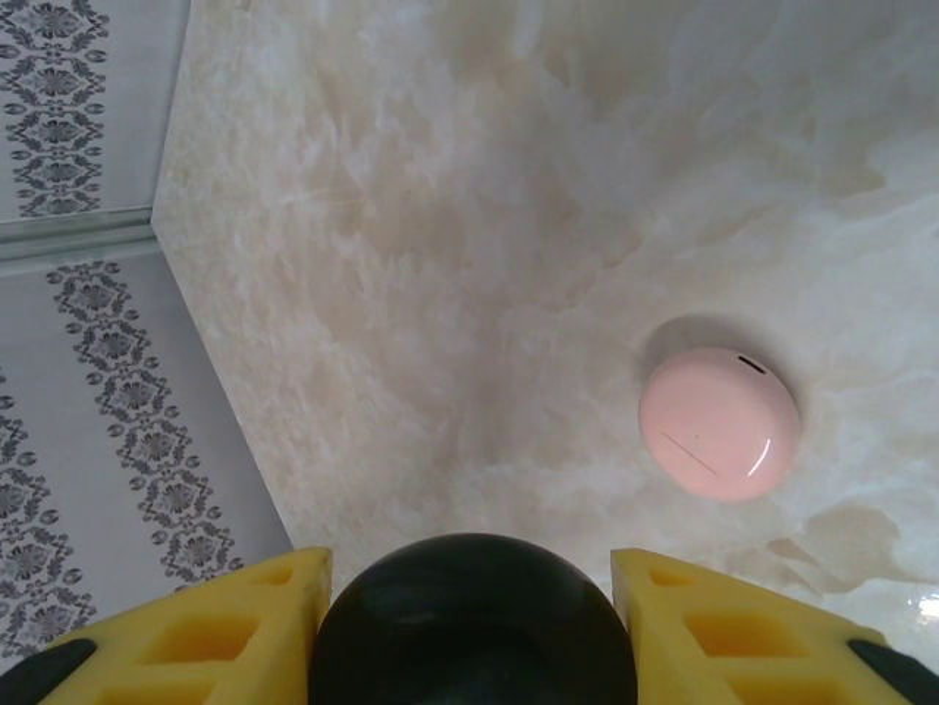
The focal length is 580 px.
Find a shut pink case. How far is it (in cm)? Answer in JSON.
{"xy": [719, 420], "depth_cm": 17.3}
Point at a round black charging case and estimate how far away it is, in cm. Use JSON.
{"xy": [470, 636], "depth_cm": 7.4}
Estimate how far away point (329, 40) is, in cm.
29.1
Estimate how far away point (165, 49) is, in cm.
46.1
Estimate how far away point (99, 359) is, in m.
0.610
